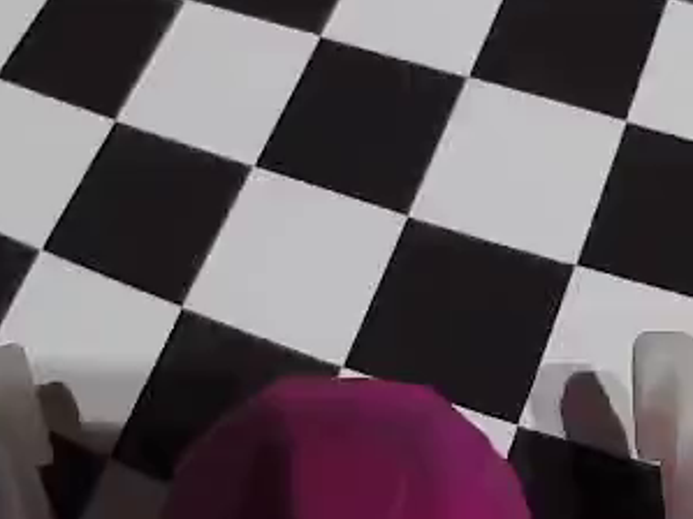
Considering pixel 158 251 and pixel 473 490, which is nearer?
pixel 473 490

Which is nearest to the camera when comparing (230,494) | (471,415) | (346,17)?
(230,494)

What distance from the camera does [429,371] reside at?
0.138 m

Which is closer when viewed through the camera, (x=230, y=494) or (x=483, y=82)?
(x=230, y=494)

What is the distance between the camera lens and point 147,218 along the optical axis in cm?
15.1

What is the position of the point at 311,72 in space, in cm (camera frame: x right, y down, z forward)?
(-0.4, -2.3, 15.8)

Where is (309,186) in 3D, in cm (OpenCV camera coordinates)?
(-0.4, -0.9, 15.0)

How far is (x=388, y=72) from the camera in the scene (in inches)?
6.17

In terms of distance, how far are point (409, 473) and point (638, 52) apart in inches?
2.93

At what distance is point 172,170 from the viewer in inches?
6.05

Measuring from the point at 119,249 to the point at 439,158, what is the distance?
0.130 feet

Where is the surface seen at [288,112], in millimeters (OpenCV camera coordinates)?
(-7, -18, 155)

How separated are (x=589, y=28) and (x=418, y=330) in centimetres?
4.6

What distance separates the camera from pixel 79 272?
0.486 ft

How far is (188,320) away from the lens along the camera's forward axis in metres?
0.144

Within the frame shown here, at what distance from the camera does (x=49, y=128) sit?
15.8 cm

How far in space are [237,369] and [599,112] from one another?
0.173 feet

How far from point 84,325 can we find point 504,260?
0.049 m

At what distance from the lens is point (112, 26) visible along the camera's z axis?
0.543 ft

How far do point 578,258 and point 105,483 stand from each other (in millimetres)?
59

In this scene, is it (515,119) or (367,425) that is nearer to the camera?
(367,425)

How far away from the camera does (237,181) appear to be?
0.152m

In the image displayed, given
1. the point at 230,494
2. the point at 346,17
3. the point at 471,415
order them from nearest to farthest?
the point at 230,494, the point at 471,415, the point at 346,17
